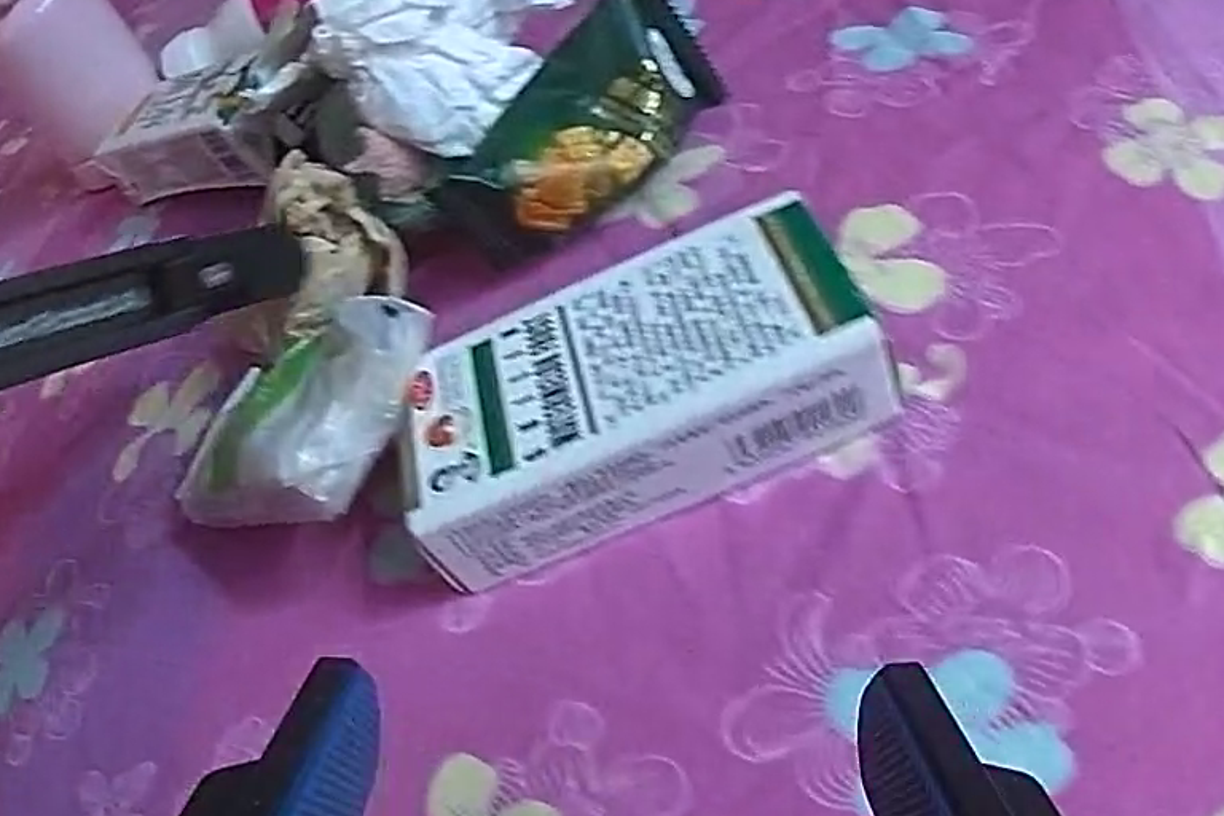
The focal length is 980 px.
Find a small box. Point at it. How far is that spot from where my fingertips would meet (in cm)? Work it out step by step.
Where the fingertips would meet: at (616, 685), depth ≈ 12.9 cm
Small box: at (721, 359), depth ≈ 19.2 cm
Forward = object depth - fingertip depth = 19.2 - 12.9 = 6.3 cm
Right of the fingertips ≈ 2.1 cm
Down from the fingertips ≈ -4.7 cm
Distance = √(forward² + right² + down²) = √(6.3² + 2.1² + (-4.7)²) = 8.1 cm
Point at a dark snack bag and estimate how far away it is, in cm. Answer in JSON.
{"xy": [623, 85], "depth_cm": 26.3}
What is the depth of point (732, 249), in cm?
21.0
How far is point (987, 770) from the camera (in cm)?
8.9
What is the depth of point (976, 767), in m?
0.090
